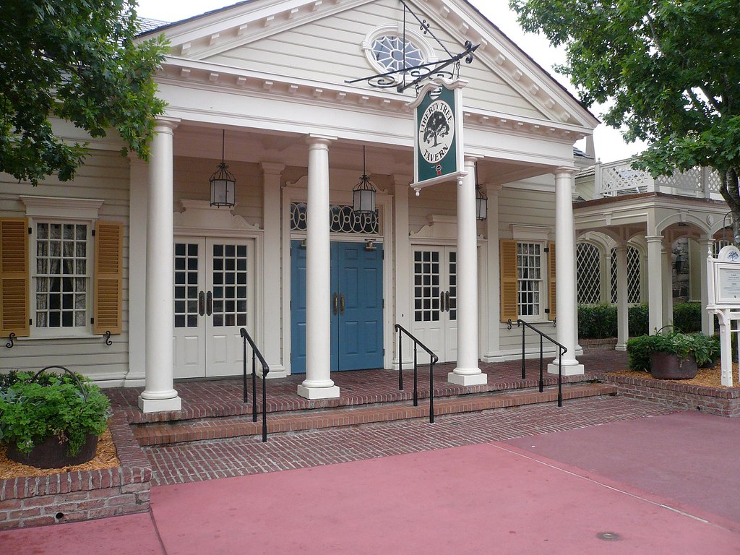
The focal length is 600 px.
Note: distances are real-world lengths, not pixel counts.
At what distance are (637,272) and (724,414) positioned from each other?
1169 centimetres

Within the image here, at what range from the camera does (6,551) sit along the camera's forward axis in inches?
150

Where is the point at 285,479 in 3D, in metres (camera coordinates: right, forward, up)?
(-0.75, 5.34, -1.79)

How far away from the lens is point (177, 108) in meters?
7.02

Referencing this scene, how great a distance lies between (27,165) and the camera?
5.94 meters

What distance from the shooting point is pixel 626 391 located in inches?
367

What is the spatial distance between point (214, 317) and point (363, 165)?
3357 millimetres

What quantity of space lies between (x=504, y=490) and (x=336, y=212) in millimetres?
6019

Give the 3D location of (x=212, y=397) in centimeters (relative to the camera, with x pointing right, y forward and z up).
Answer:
(-203, 773, -154)

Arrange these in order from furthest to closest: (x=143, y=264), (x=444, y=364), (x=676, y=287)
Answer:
(x=676, y=287)
(x=444, y=364)
(x=143, y=264)

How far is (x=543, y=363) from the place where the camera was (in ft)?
36.0

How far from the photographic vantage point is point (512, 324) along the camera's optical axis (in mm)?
11453

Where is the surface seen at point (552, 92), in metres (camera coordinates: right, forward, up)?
(2.87, 9.45, 2.90)

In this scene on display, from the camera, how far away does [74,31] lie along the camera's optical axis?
504cm

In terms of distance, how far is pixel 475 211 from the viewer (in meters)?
8.84

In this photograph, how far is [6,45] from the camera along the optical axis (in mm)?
5199

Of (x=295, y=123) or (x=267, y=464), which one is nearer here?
(x=267, y=464)

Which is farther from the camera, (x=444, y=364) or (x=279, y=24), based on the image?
(x=444, y=364)

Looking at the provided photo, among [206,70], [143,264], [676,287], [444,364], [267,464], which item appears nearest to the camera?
[267,464]

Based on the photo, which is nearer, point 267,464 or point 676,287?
point 267,464

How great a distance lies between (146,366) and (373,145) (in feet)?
13.6

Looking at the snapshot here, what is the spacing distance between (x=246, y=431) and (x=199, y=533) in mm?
2485

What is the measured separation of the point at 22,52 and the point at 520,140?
6745 mm
